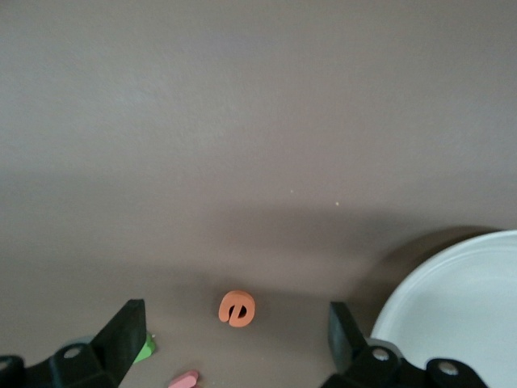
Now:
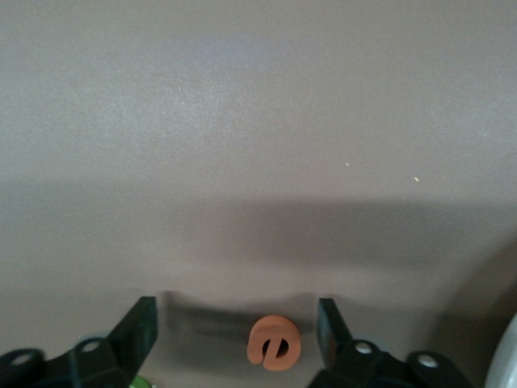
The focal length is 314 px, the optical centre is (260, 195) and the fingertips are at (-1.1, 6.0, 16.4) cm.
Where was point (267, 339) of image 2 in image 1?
[232, 305]
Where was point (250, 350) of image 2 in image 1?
[221, 312]
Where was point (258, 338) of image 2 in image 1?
[226, 304]
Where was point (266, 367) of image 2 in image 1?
[230, 324]
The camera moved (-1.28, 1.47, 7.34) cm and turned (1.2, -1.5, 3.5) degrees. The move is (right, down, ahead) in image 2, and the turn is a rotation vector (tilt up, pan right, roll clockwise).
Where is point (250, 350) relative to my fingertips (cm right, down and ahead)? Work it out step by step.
Match in image 1: (221, 312)
Lens distortion: small
Without the rotation = (221, 312) rotated by (-1.2, 1.5, -3.5) degrees = (236, 321)
Parallax in y = 321 - 350 = -29 px
Pixels from centre = 321 - 195 = 126 px
Depth = (focal length * move down - pixels from centre * move ahead) / parallax = (314 * 1.47 - 126 * 7.34) / (-29) = (461.58 - 924.84) / (-29) = -463.26 / (-29) = 16.0 cm
Right of the camera = (x - centre x) * depth / focal length = (250 - 260) * 16.0 / 314 = -0.5 cm
Down from the camera = (y - centre y) * depth / focal length = (350 - 195) * 16.0 / 314 = 7.9 cm
From the fingertips = (right, down, depth) - fingertips = (-0.5, 7.9, 16.0) - (-1.1, 6.0, 16.4) = (0.6, 1.9, -0.4) cm
Between the fingers? no
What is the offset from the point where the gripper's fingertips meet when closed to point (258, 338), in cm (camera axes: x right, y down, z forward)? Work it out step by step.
Match in image 1: (226, 304)
Lens distortion: small
Without the rotation = (226, 304) rotated by (-1.2, 1.5, -3.5) degrees = (241, 313)
Parallax in y = 313 - 338 = -25 px
Pixels from centre = 313 - 195 = 118 px
Depth = (focal length * move down - pixels from centre * move ahead) / parallax = (314 * 1.47 - 118 * 7.34) / (-25) = (461.58 - 866.12) / (-25) = -404.54 / (-25) = 16.2 cm
Right of the camera = (x - centre x) * depth / focal length = (258 - 260) * 16.2 / 314 = -0.1 cm
Down from the camera = (y - centre y) * depth / focal length = (338 - 195) * 16.2 / 314 = 7.4 cm
From the fingertips = (right, down, depth) - fingertips = (-0.1, 7.4, 16.2) - (-1.1, 6.0, 16.4) = (1.0, 1.4, -0.2) cm
Between the fingers? maybe
